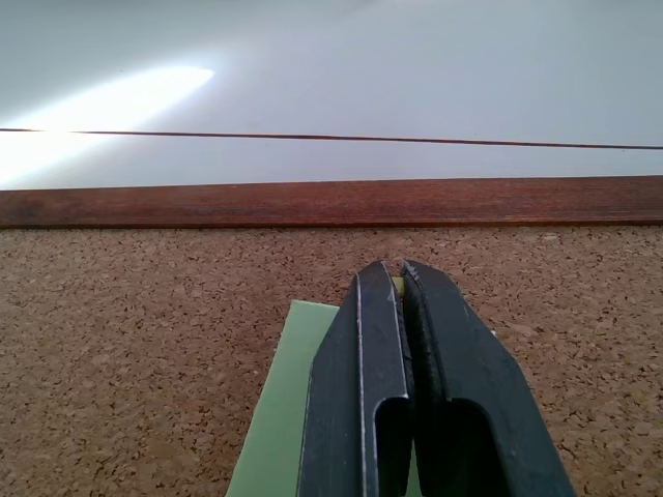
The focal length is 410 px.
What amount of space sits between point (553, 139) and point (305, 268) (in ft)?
0.361

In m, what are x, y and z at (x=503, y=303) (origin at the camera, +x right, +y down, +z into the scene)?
(0.046, 0.015, 0.106)

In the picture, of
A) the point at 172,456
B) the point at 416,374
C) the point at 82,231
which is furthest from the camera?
the point at 82,231

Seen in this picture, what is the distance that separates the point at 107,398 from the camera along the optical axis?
10.3cm

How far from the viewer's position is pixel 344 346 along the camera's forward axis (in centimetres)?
6.8

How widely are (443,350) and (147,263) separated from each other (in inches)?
3.90

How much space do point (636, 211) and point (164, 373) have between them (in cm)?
13.9

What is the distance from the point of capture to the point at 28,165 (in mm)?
180

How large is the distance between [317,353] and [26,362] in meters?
0.094

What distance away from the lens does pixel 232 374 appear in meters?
0.103

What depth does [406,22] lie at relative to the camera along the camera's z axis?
218 mm

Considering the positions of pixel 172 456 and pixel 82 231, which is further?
pixel 82 231

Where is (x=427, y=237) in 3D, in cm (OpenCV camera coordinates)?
(3.0, -0.3, 12.2)

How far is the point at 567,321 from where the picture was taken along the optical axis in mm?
101

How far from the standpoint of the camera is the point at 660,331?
0.097 metres

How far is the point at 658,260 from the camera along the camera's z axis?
108 millimetres

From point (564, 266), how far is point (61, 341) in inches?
5.58

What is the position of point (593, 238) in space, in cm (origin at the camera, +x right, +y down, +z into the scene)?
(7.5, -0.3, 11.4)

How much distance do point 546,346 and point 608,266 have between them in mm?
31

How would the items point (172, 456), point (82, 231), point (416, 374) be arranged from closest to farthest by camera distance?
point (416, 374) → point (172, 456) → point (82, 231)

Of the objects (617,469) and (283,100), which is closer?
(617,469)

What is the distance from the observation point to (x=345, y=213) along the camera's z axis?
0.423 feet

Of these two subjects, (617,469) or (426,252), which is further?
(426,252)
